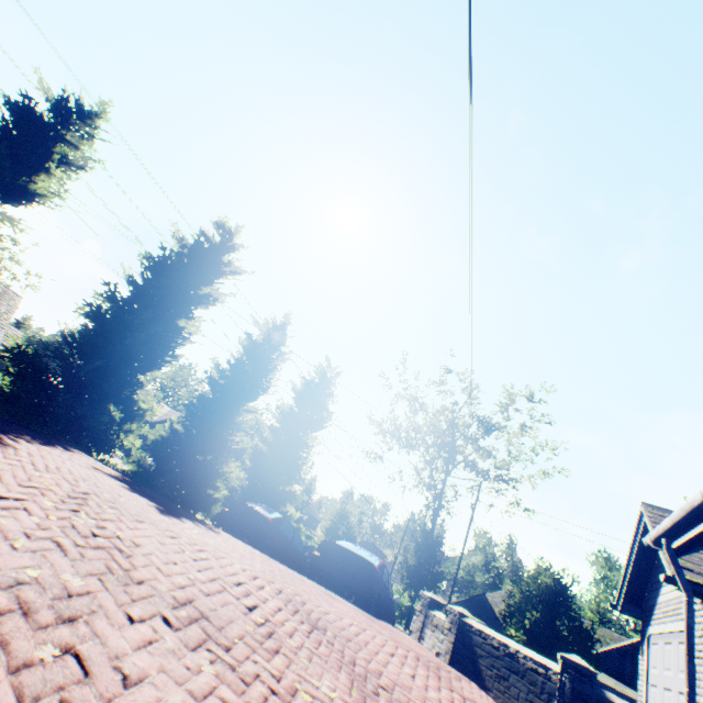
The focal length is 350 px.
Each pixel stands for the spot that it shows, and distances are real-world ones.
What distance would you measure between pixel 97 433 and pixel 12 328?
23.4 meters

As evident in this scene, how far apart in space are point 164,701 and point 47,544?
1.66 metres

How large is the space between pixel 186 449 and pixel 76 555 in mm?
13627

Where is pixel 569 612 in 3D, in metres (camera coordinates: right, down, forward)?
(10.05, 12.03, 16.20)

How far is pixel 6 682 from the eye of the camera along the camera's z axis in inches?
55.2

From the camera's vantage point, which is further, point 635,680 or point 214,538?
point 635,680

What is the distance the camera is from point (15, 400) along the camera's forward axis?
10109 millimetres

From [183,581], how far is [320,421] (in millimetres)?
18361

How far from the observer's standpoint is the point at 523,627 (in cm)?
1545

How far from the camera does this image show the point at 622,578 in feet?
35.0

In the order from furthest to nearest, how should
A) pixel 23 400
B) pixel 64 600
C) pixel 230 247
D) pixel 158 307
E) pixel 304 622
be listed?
pixel 230 247
pixel 158 307
pixel 23 400
pixel 304 622
pixel 64 600

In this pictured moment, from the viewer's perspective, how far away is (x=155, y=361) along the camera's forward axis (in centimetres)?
1237

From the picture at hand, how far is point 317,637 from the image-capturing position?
12.9ft

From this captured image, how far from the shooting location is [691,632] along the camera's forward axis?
15.3 feet

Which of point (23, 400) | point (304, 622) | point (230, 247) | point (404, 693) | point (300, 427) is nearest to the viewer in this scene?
point (404, 693)

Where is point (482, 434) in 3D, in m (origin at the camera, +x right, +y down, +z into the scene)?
(11.90, 7.52, 31.88)

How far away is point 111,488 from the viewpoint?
5816mm

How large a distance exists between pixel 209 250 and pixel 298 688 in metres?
14.8

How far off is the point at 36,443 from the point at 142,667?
251 inches

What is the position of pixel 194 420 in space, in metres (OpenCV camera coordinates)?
(-6.75, 2.96, 15.15)

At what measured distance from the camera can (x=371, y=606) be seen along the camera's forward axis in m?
8.94

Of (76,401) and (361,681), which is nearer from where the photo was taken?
(361,681)

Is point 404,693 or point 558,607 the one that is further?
point 558,607
